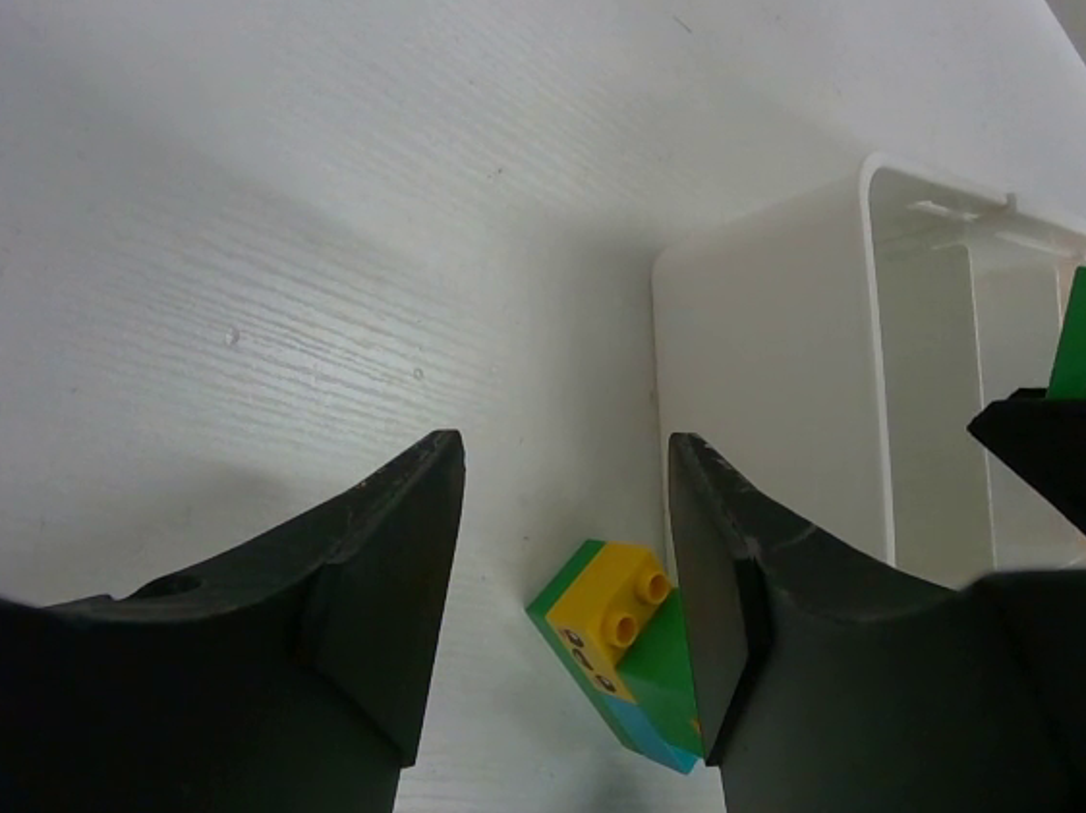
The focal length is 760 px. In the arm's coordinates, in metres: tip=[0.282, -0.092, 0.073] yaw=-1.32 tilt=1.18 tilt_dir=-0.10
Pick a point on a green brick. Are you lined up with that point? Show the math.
Green brick: at (654, 669)
Going straight down, the gripper lands at: (415, 459)
Gap right in the image ~ 0.051 m
Gap up in the image ~ -0.055 m
Image right, in the arm's axes = (cos(yaw), sin(yaw)) = (cos(-1.32), sin(-1.32)) = (0.248, -0.969)
Image up, in the arm's axes = (-sin(yaw), cos(yaw)) = (0.969, 0.248)
Move = gap right * image right + gap up * image up = 0.051 * (0.248, -0.969) + (-0.055) * (0.969, 0.248) = (-0.041, -0.063) m
New position = tip + move = (0.282, -0.092) + (-0.041, -0.063) = (0.241, -0.155) m
Distance to move = sqrt((-0.041)**2 + (-0.063)**2) = 0.075 m
Lined up (within 0.02 m)? 0.075 >= 0.02, so no
